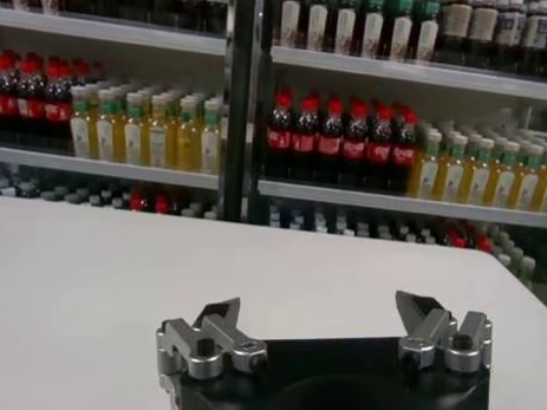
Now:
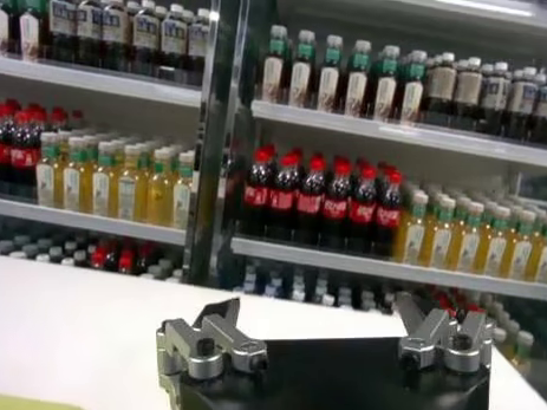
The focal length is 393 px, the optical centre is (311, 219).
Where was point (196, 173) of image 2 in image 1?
[225, 120]
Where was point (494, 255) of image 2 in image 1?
[502, 188]
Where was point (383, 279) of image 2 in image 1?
[398, 213]
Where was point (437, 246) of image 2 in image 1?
[449, 181]
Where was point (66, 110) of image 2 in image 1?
[87, 62]
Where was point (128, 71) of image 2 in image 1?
[147, 21]
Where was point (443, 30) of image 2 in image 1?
out of view
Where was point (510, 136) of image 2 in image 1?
[523, 72]
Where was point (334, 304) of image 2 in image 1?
[355, 235]
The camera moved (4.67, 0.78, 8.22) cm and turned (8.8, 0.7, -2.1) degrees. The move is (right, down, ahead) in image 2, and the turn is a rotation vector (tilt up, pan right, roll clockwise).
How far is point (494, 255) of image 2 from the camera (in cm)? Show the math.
In image 1: (502, 188)
Lens distortion: small
Without the rotation = (502, 188) rotated by (-8.8, -0.7, 2.1) degrees = (496, 255)
Shift in x = 496 − 494 = 2 px, too small to triangulate
Depth by eye ≈ 105.2 cm
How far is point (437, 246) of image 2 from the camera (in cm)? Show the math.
In image 1: (449, 181)
Lens distortion: small
Without the rotation = (449, 181) rotated by (-8.8, -0.7, 2.1) degrees = (444, 246)
Shift in x = 444 − 437 = 7 px, too small to triangulate
Depth by eye ≈ 104.8 cm
